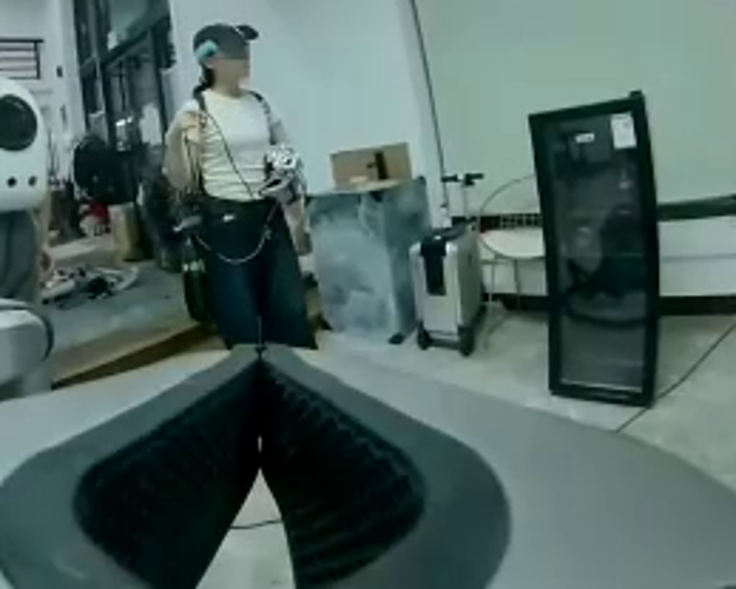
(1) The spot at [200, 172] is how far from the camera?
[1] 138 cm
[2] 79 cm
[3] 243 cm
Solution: [1] 138 cm
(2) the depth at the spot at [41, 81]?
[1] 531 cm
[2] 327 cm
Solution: [1] 531 cm
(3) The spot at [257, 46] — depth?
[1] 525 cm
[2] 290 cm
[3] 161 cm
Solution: [2] 290 cm
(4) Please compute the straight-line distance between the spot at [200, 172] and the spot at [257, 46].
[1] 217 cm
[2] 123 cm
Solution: [1] 217 cm
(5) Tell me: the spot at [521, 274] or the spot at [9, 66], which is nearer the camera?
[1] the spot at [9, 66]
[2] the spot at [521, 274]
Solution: [2] the spot at [521, 274]
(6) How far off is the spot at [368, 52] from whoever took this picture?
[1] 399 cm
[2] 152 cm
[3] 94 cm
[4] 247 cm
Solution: [4] 247 cm
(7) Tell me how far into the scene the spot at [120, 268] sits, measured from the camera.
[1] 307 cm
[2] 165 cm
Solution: [1] 307 cm
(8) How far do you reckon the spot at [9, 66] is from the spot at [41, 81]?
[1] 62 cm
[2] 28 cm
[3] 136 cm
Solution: [1] 62 cm
